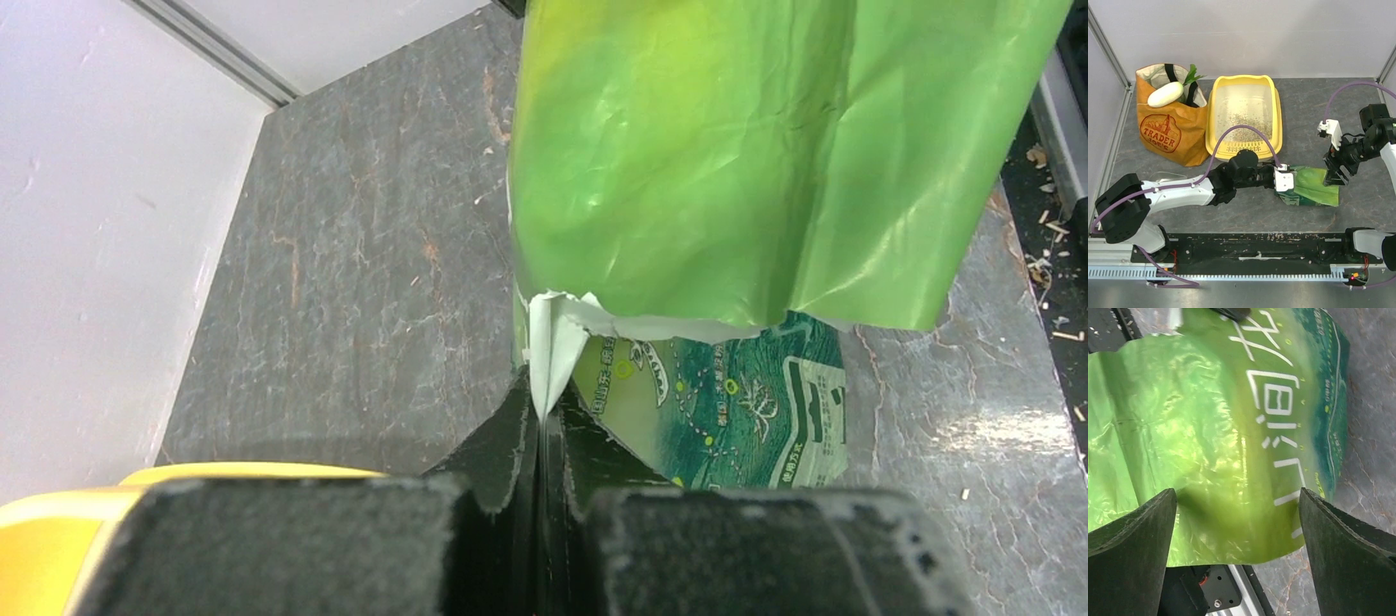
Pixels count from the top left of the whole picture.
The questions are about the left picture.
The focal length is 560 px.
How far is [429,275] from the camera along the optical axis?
445mm

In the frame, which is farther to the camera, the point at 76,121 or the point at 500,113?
the point at 76,121

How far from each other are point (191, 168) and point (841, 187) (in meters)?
0.728

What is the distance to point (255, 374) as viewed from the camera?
1.699 ft

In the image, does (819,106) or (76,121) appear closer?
(819,106)

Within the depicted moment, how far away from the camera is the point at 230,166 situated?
67.7cm

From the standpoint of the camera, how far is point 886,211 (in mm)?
96

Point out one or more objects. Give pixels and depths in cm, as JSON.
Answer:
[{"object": "bag", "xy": [552, 340], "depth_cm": 10.9}]

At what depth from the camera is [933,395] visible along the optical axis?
0.247m

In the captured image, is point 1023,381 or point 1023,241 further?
point 1023,241

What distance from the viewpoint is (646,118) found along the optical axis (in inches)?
4.07

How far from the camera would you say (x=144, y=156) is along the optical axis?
593 millimetres

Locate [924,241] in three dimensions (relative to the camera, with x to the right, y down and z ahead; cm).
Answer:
(6.3, -1.2, 9.4)

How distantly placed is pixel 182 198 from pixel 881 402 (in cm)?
70.3

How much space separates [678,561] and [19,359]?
0.661m

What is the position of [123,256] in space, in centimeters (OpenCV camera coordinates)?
(-44.3, -5.4, 56.7)

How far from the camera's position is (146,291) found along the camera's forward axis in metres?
0.581

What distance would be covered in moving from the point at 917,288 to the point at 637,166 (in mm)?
54
